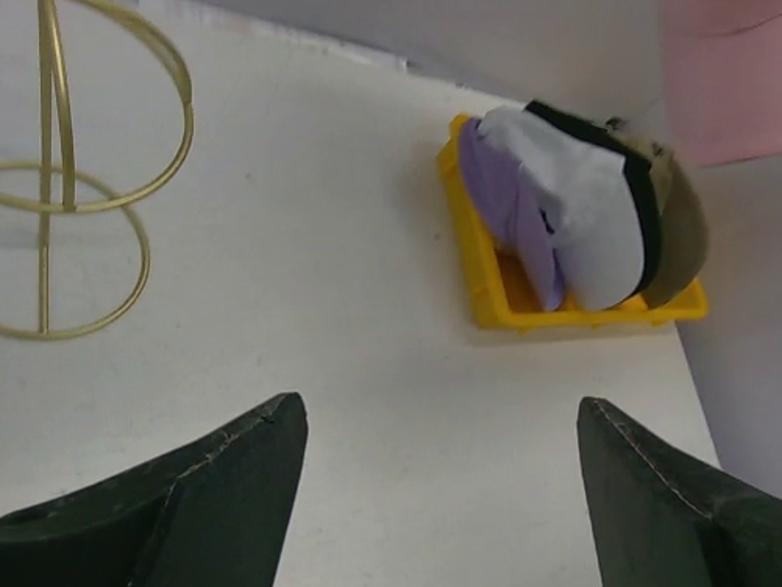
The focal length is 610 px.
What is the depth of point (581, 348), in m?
0.757
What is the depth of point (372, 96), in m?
0.695
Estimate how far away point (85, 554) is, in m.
0.066
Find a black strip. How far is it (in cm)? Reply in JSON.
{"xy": [578, 128], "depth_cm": 62.7}
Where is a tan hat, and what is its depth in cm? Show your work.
Position in the image: (682, 219)
Opposite edges: (653, 142), (680, 291)
Apparent span = sqrt((680 - 653)^2 + (291 - 142)^2) = 151 px
Actual span: about 17.0 cm
Depth = focal length * actual span / apparent span = 610 * 17.0 / 151 = 68.7 cm
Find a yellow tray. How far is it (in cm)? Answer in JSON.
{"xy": [501, 297], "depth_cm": 62.4}
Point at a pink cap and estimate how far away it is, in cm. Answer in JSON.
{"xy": [773, 46], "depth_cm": 34.4}
